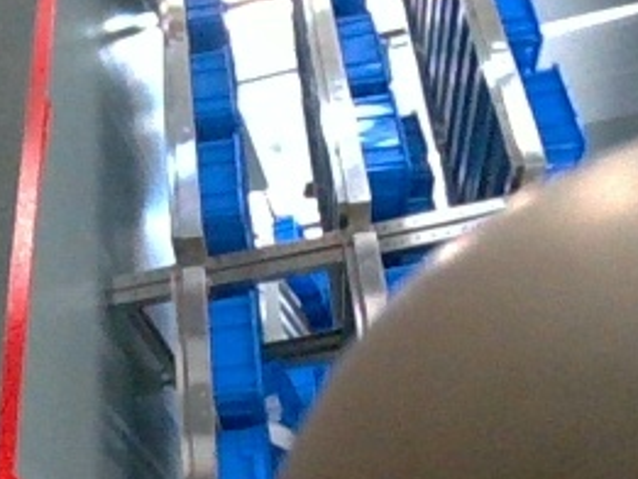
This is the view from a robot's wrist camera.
Tell me if the spot at pixel 578,265 is nearer to the camera than 10 centimeters. Answer: Yes
How far is the spot at pixel 627,240 from me, looking through this camera? Answer: 6.3 centimeters
Compute the depth of the spot at pixel 377,450 in camera coordinates. Answer: 6.5 centimeters
How far off is the spot at pixel 477,409 from whoever took this picture? Answer: 6.1 centimeters
What is the distance between the camera and the spot at pixel 585,282? Answer: 6.3 centimeters
Distance of the spot at pixel 609,453 from the lens? Answer: 5.6 centimeters
